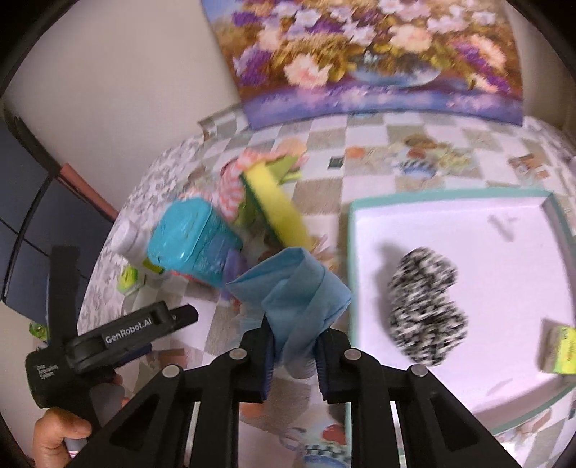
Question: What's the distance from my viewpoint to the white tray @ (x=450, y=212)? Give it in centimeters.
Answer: Approximately 19.3 cm.

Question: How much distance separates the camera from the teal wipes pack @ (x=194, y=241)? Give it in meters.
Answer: Maybe 0.199 m.

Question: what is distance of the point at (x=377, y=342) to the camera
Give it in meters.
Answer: That's 0.171 m.

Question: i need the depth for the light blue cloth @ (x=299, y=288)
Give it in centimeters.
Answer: About 10.6 cm.

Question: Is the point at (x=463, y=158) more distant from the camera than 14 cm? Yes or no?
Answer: Yes.

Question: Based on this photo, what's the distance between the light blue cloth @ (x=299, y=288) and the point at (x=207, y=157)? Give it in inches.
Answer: Around 18.2 in, point to point.

